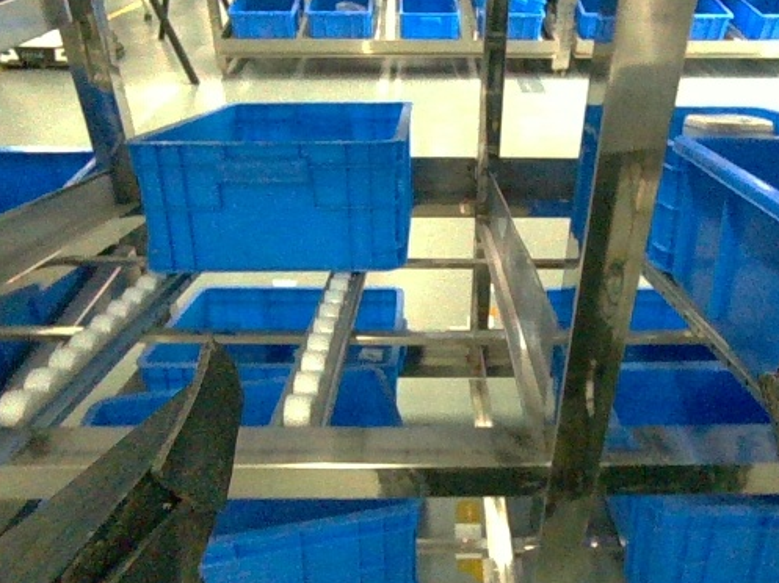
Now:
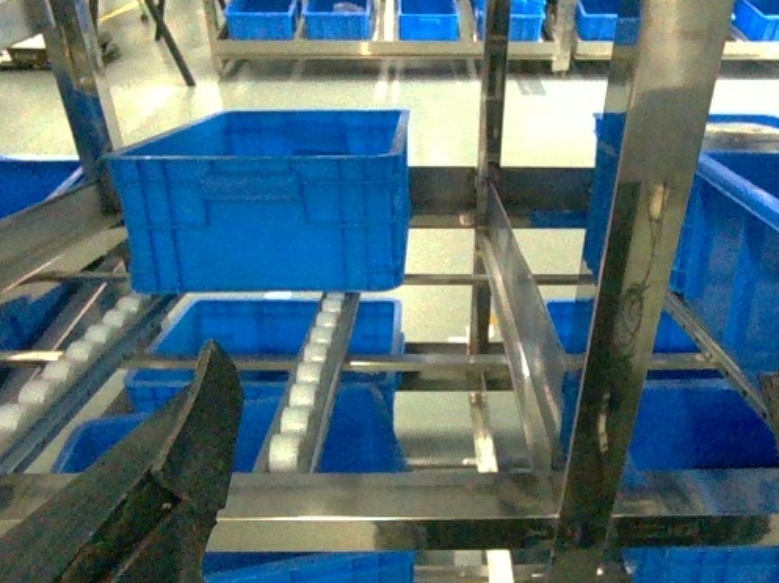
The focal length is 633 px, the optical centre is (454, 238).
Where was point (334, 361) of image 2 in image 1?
[341, 335]
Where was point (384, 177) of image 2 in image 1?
[389, 162]
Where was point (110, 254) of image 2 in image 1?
[122, 242]
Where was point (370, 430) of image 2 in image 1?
[375, 407]
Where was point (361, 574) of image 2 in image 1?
[366, 537]
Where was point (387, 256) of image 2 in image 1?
[392, 237]
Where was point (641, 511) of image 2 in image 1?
[627, 461]
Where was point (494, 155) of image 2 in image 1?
[493, 147]
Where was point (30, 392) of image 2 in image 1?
[59, 358]
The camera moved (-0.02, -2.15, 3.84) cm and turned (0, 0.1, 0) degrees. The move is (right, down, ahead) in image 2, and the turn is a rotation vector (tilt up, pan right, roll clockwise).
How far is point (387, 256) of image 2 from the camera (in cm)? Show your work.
In image 1: (392, 237)
Lens distortion: small
Corrected for the turn = (392, 237) rotated by (0, -0.1, 0) degrees = (391, 237)
Shift in y = 237 - 256 = -19 px
Pixels from centre = 237 - 238 = -1 px
Depth = (focal length * move down - pixels from centre * move ahead) / shift = (633 * (-2.15) - (-1) * 3.84) / (-19) = (-1360.95 - (-3.84)) / (-19) = -1357.11 / (-19) = 71.4 cm
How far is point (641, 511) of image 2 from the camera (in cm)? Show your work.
In image 1: (627, 461)
Lens distortion: small
Corrected for the turn = (627, 461) rotated by (0, -0.1, 0) degrees = (626, 461)
Shift in y = 461 - 511 = -50 px
Pixels from centre = 461 - 238 = 223 px
Depth = (focal length * move down - pixels from centre * move ahead) / shift = (633 * (-2.15) - 223 * 3.84) / (-50) = (-1360.95 - 856.32) / (-50) = -2217.27 / (-50) = 44.3 cm
